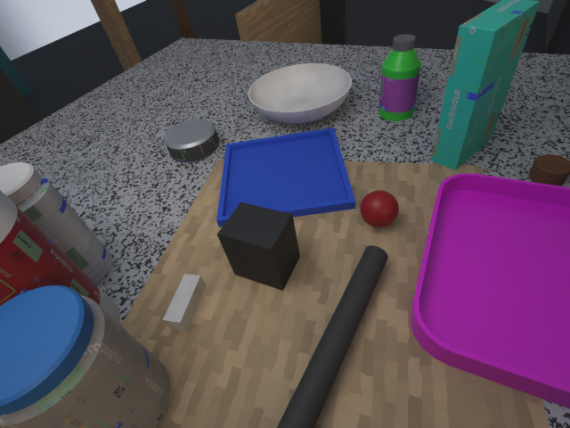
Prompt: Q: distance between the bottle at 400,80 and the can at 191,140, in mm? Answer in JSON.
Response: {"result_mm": 328}

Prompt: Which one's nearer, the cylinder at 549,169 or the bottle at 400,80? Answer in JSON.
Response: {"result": "cylinder"}

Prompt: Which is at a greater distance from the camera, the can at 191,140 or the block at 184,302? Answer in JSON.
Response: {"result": "can"}

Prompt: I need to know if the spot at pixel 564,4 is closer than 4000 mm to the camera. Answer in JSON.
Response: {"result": true}

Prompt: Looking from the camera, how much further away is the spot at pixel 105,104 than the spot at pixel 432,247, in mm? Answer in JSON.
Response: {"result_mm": 389}

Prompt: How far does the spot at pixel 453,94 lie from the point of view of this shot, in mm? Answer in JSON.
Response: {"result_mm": 381}

